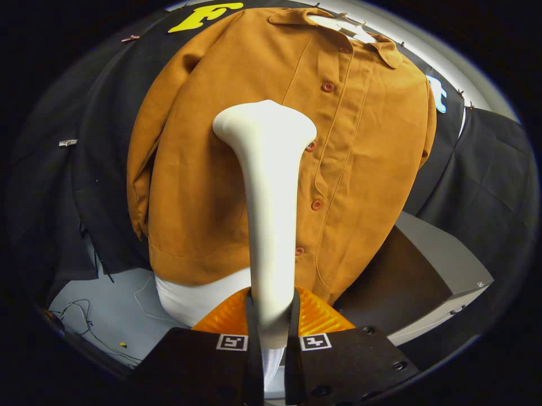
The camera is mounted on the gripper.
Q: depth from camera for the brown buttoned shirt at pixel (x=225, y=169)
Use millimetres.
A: Roughly 208 millimetres.
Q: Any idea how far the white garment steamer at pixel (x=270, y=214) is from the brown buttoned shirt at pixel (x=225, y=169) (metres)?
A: It's about 0.119 metres.
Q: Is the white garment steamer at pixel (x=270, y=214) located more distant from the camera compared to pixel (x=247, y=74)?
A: No.
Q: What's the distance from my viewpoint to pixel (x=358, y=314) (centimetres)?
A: Depth: 21.9 centimetres.
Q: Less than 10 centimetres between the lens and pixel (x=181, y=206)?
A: No.
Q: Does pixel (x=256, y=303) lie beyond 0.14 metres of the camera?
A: No.
